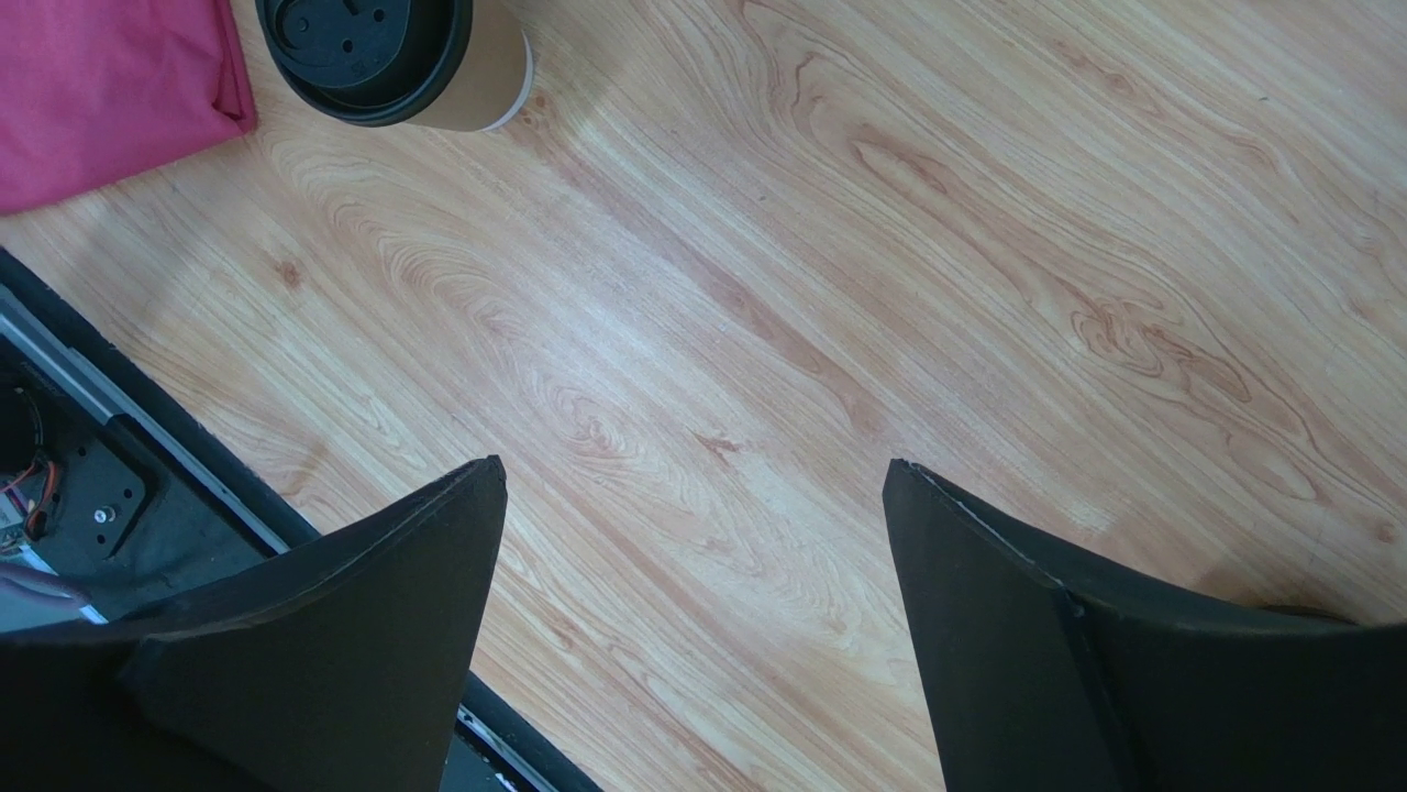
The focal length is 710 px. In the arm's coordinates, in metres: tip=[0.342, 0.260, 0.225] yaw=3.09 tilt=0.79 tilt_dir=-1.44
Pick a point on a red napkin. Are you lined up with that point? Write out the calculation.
Red napkin: pixel (124, 78)
Spot straight below the gripper: (772, 383)
Offset right in the image ~ -0.348 m
Offset up in the image ~ 0.164 m
Image right, in the arm's axes = (cos(yaw), sin(yaw)) = (cos(3.09), sin(3.09)) = (-0.999, 0.052)
Image up, in the arm's axes = (-sin(yaw), cos(yaw)) = (-0.052, -0.999)
Move = offset right * image right + offset up * image up = -0.348 * (-0.999, 0.052) + 0.164 * (-0.052, -0.999) = (0.339, -0.182) m
Goal = tip + move = (0.342, 0.260) + (0.339, -0.182) = (0.681, 0.078) m
Length of the move = sqrt(0.339**2 + (-0.182)**2) = 0.385 m
Lined up (within 0.02 m)? 0.385 >= 0.02, so no
